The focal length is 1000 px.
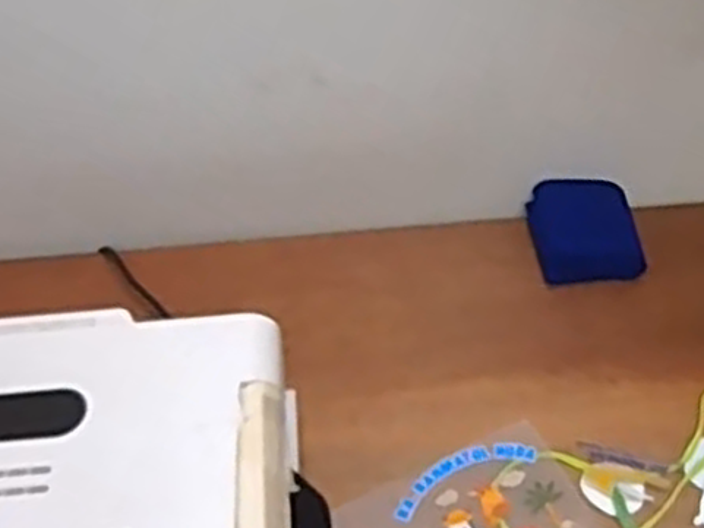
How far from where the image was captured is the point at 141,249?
1.13m

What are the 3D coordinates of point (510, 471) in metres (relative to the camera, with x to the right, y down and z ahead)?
(0.145, 0.189, 0.909)

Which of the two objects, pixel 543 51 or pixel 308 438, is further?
pixel 543 51

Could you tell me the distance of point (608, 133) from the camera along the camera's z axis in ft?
3.56

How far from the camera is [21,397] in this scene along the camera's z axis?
78.2cm

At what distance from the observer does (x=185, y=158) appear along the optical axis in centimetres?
104.7

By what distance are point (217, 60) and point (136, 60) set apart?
0.251ft

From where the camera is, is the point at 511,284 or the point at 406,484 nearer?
the point at 406,484

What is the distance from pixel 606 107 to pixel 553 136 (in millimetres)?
64

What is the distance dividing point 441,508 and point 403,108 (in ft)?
1.37

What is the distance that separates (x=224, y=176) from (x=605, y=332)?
43.0cm

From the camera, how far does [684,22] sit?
1.02m

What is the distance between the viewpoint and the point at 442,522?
0.88 m

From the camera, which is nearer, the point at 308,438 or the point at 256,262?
the point at 308,438

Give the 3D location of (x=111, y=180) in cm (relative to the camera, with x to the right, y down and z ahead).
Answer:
(-24.9, -8.8, 105.4)

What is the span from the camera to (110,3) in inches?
35.49

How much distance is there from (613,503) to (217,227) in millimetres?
509

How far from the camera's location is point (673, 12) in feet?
3.33

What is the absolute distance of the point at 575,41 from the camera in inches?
40.57

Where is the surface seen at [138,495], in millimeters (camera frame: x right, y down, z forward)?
(-152, 166, 728)

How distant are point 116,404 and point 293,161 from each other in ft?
1.26
